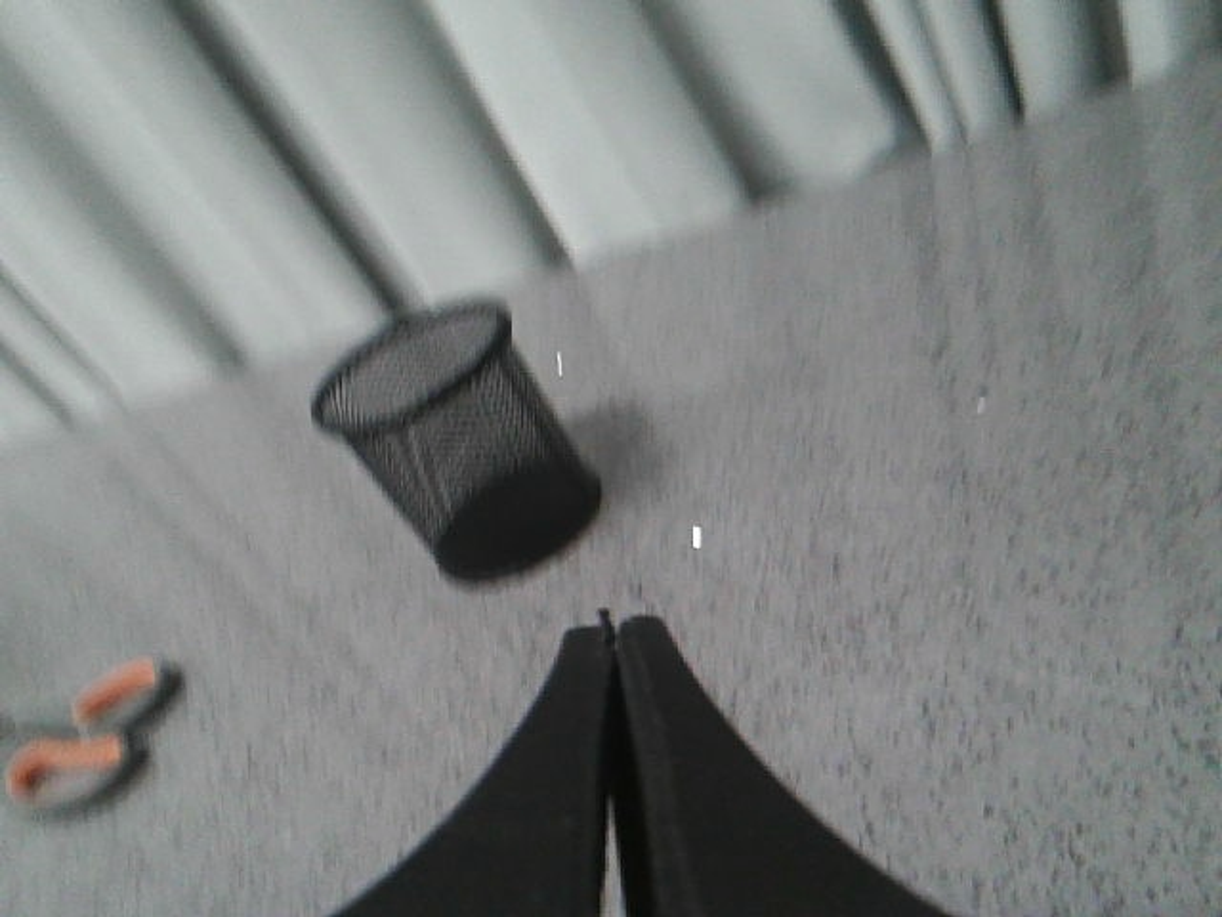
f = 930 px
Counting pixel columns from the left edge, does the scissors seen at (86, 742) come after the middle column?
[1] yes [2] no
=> 2
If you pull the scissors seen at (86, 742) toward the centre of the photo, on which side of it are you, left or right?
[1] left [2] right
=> 2
